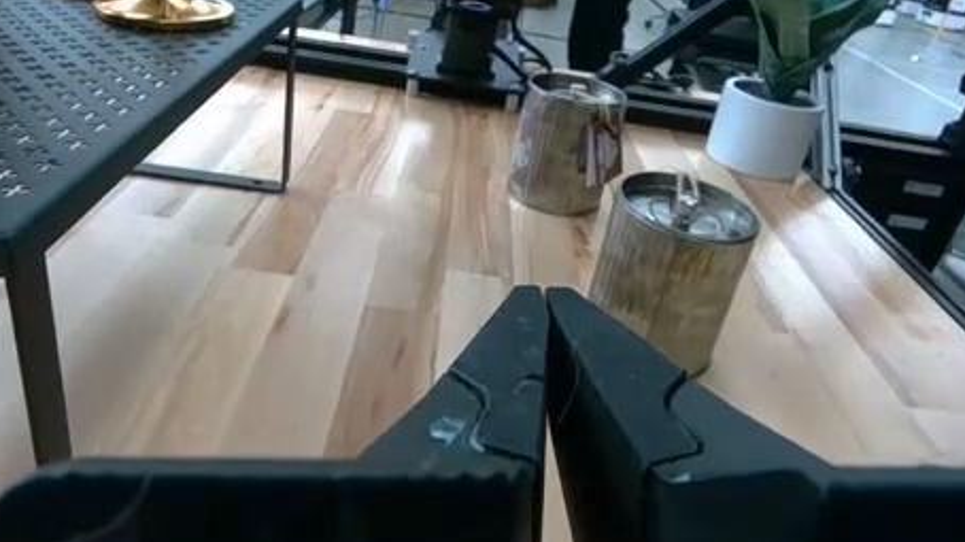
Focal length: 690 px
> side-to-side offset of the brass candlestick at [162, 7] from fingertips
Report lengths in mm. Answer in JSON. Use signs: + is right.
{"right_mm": -171}
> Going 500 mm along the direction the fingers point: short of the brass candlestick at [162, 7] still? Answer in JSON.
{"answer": false}
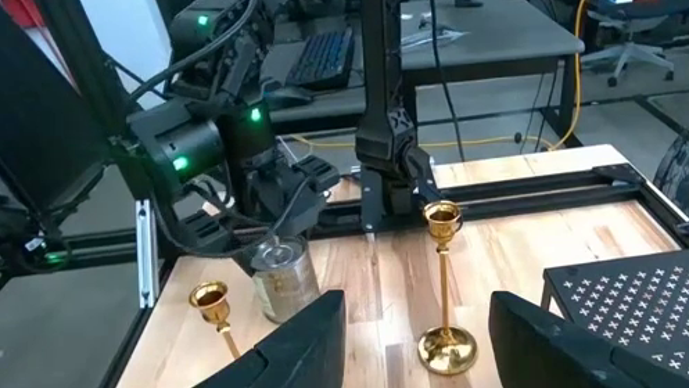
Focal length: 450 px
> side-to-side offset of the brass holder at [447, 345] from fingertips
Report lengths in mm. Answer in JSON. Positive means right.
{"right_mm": 60}
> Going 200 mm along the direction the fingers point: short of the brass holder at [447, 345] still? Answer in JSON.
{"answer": true}
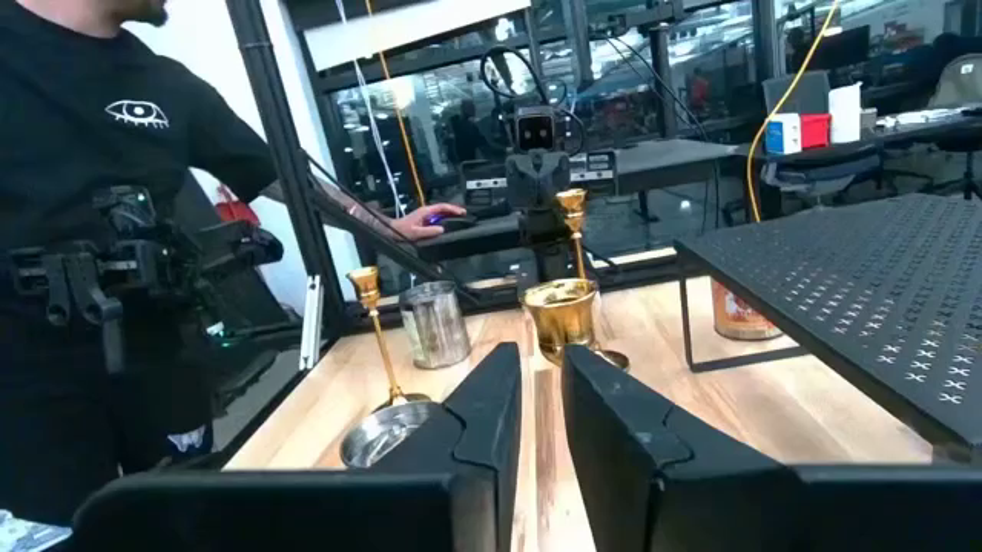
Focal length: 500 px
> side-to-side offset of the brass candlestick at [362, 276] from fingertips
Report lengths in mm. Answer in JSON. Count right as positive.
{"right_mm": -141}
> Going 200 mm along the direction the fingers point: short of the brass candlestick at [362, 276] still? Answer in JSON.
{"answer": true}
